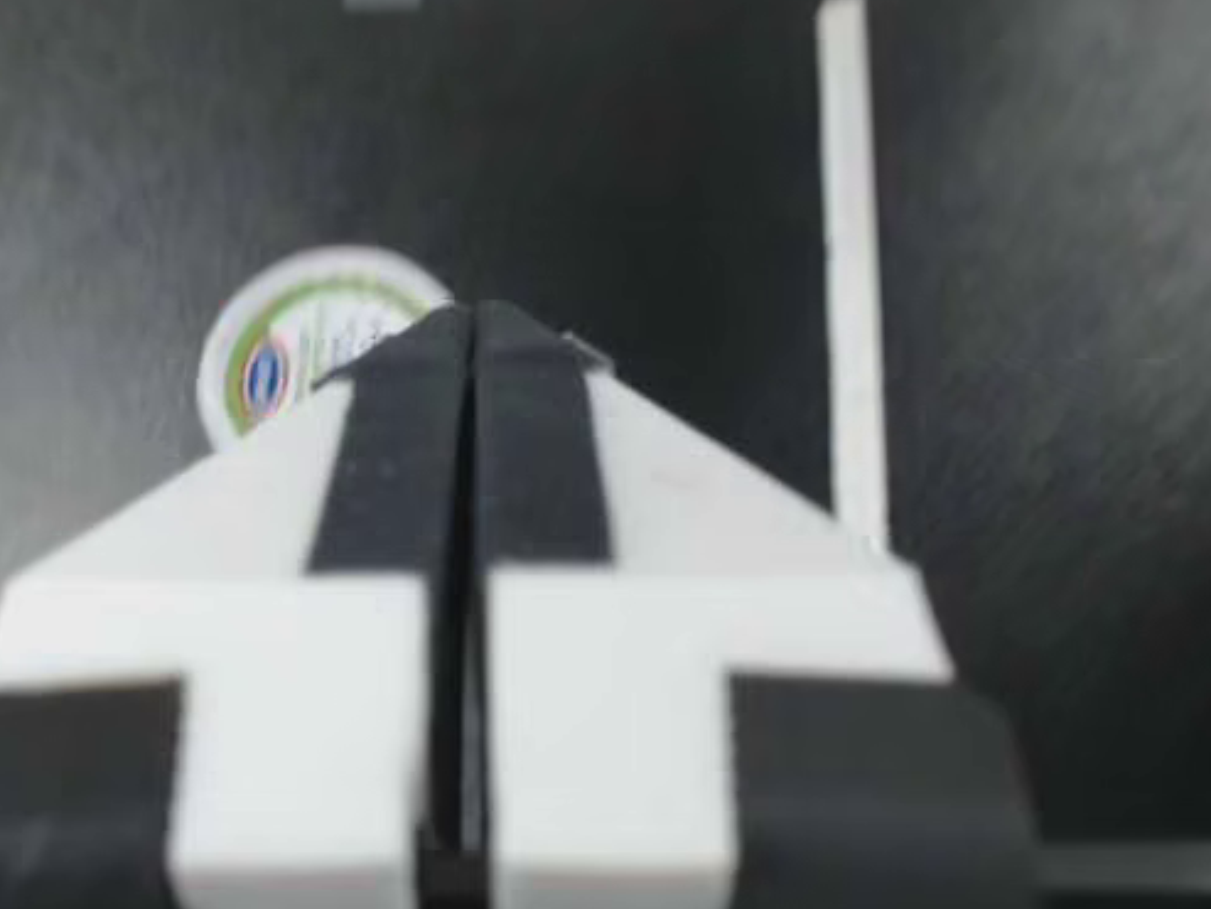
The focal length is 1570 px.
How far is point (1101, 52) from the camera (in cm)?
34.5
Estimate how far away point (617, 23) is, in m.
0.362
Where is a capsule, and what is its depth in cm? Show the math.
Pixel: (295, 342)
Edge pixels: (198, 391), (402, 255)
Size in pixels = √((402 - 198)² + (391 - 255)²) = 245 px
True size ≈ 4.6 cm
Distance = focal length · true size / size in pixels = 1570 · 4.6 / 245 = 29.5 cm
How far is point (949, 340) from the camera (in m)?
0.316
